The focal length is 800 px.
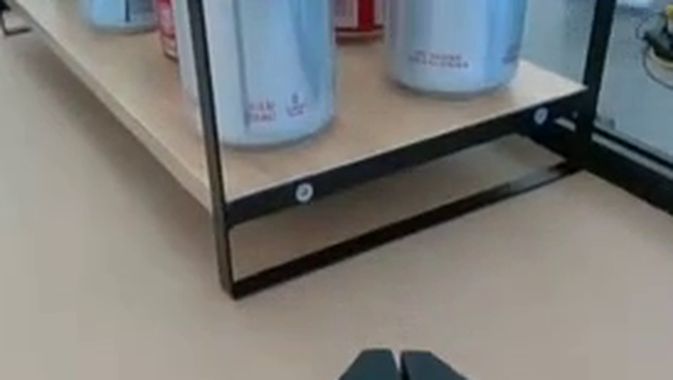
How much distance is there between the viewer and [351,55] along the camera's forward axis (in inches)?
16.84

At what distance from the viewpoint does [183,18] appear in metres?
0.321

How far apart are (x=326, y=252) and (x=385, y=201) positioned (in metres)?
0.051

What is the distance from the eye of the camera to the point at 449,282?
12.88 inches

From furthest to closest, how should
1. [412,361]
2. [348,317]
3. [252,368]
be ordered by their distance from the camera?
1. [348,317]
2. [252,368]
3. [412,361]

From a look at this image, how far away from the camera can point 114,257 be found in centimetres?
34.7

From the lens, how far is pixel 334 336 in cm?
29.8

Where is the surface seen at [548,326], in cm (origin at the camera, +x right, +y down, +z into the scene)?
(7.9, 5.2, 29.8)

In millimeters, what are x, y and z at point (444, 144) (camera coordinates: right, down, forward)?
(47, -19, 353)

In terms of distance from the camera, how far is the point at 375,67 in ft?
1.339

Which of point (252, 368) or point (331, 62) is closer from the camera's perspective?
point (252, 368)

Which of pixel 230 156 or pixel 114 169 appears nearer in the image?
pixel 230 156

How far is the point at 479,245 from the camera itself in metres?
0.351

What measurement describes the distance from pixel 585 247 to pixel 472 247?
4.9 centimetres

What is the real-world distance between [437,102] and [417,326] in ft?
0.386

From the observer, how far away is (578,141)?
40.6 centimetres

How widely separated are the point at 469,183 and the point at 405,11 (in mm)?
91

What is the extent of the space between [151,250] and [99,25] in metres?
0.183

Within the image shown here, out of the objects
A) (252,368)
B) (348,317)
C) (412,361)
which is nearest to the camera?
(412,361)

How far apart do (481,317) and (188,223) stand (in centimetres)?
14.5

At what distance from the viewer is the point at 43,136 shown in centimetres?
46.0

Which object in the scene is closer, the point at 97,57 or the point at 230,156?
the point at 230,156

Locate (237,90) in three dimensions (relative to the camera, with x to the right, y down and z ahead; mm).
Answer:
(-39, -39, 317)
